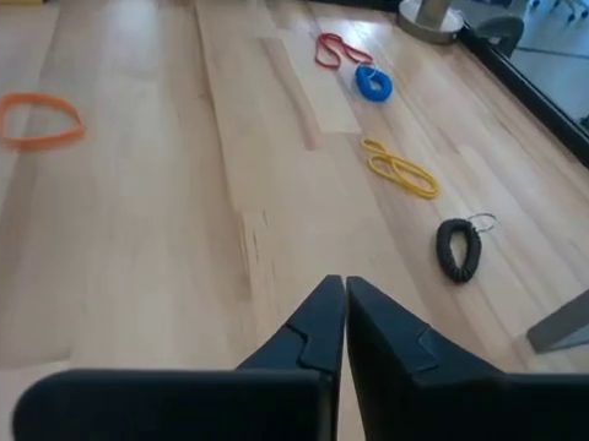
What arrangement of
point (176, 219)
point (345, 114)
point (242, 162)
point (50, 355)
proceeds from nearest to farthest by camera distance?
1. point (50, 355)
2. point (176, 219)
3. point (242, 162)
4. point (345, 114)

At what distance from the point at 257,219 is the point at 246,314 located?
7.3 centimetres

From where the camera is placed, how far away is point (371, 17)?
580 millimetres

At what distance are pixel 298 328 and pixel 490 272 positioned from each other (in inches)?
10.16

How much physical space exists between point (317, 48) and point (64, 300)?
15.39 inches

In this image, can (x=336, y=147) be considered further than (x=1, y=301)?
Yes

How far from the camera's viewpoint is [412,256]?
0.927 feet

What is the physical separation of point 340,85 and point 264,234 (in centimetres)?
23.4

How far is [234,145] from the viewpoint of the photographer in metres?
0.328

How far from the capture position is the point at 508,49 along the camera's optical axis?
1.936 feet

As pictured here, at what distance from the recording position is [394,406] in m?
0.064

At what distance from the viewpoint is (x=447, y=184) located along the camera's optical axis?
0.347m

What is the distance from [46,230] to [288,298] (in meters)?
0.151

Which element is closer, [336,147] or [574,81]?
[336,147]

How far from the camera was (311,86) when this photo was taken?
0.415m

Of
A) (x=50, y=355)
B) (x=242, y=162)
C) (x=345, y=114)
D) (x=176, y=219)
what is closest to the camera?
(x=50, y=355)

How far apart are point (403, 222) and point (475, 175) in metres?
0.114

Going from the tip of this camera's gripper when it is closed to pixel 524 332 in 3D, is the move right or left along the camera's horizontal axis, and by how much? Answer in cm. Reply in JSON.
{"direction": "right", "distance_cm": 13.8}

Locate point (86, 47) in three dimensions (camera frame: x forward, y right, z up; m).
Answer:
(0.382, -0.196, 0.164)

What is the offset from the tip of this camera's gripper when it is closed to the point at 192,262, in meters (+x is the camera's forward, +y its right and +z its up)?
(0.137, -0.078, -0.007)

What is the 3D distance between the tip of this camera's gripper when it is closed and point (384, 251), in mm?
179

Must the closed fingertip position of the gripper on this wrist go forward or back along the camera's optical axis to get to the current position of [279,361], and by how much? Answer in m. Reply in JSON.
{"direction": "back", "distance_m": 0.048}

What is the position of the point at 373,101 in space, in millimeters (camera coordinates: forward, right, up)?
(419, 85, 127)

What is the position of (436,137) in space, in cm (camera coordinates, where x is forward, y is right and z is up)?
(39.5, 14.4, 8.4)

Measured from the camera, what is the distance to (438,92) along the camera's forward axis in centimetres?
46.4

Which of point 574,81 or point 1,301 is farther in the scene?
point 574,81

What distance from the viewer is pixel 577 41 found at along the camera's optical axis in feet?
11.142
